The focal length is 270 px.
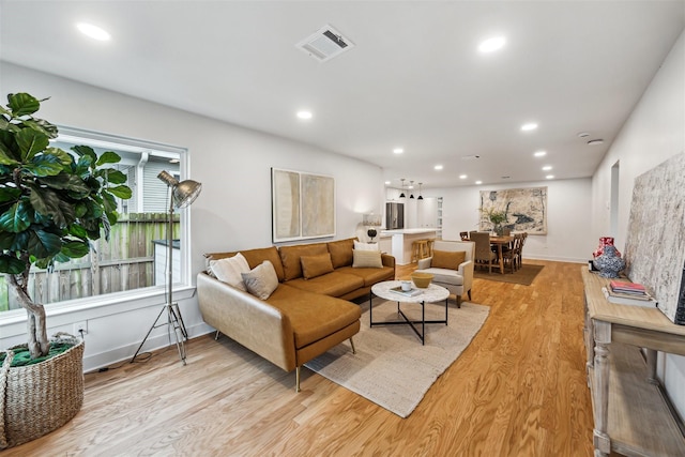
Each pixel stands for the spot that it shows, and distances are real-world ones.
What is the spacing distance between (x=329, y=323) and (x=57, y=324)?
2224mm

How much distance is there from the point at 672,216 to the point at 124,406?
373 cm

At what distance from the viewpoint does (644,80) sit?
224 cm

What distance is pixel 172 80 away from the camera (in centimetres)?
229

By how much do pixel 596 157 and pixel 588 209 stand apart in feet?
10.8

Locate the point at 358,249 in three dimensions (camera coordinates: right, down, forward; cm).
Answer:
(26, 36, 449)

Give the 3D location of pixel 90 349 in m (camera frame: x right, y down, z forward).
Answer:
(-2.22, 1.07, 2.38)

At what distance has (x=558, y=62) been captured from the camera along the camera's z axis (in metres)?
1.98

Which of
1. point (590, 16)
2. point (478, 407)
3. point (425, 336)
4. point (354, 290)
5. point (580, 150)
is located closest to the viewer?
point (590, 16)

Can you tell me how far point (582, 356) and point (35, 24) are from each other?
487 centimetres

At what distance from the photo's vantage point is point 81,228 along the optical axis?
76.0 inches

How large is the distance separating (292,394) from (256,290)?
42.3 inches

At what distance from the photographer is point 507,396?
2.02 metres

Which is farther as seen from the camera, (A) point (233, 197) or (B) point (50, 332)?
(A) point (233, 197)

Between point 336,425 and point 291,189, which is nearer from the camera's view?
point 336,425

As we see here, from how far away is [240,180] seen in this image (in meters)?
3.47

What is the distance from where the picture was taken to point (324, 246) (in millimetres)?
4238

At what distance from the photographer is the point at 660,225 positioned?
1.68m

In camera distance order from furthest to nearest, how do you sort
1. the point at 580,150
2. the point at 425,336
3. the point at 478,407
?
the point at 580,150 → the point at 425,336 → the point at 478,407

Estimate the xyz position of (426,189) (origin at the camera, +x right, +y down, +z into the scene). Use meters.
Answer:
(3.26, -1.50, 10.48)

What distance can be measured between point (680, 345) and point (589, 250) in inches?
330

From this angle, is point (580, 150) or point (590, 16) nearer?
point (590, 16)

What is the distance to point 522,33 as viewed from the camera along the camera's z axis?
1667 mm
